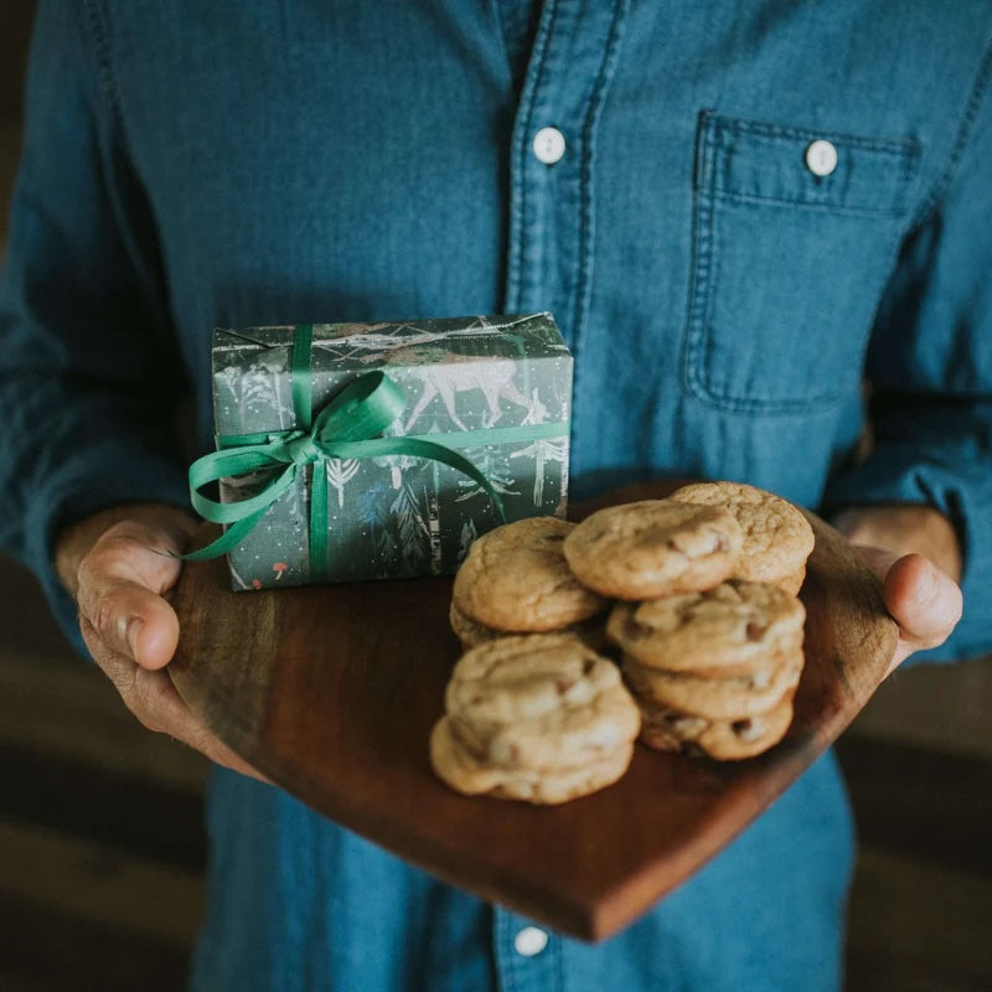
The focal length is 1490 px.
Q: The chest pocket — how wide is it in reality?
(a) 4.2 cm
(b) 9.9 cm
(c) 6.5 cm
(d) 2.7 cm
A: b
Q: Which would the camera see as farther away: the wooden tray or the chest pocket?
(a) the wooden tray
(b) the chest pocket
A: b
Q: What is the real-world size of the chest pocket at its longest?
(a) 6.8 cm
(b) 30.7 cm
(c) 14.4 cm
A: c
